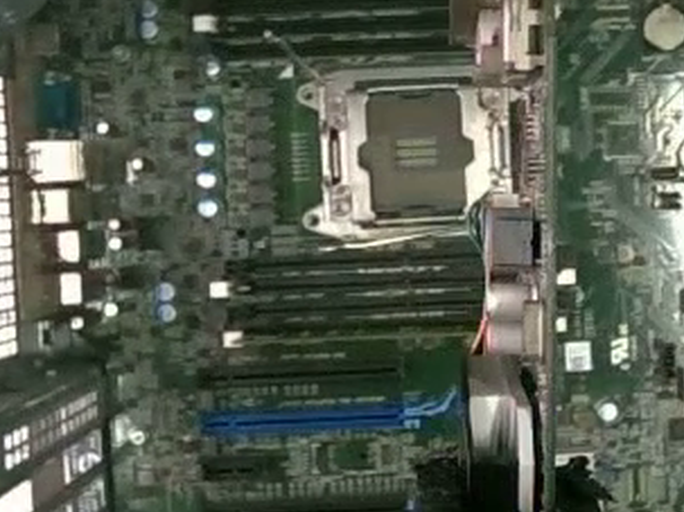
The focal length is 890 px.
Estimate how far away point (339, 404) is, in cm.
39.4
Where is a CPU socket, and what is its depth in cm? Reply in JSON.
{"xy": [414, 138], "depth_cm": 39.3}
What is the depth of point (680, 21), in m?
0.392
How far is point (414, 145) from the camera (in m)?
0.393
